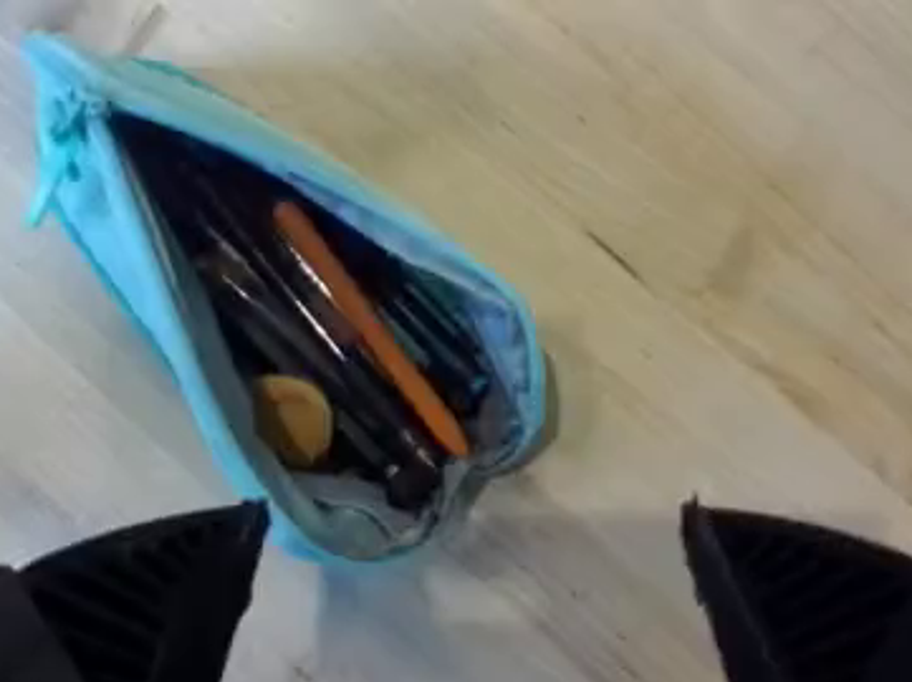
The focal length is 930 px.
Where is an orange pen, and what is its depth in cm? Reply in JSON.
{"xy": [349, 301], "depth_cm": 33.9}
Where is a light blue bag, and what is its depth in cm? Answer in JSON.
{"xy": [339, 526], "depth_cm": 30.8}
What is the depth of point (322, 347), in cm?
34.2
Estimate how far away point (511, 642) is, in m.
0.369
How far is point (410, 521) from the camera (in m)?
0.329
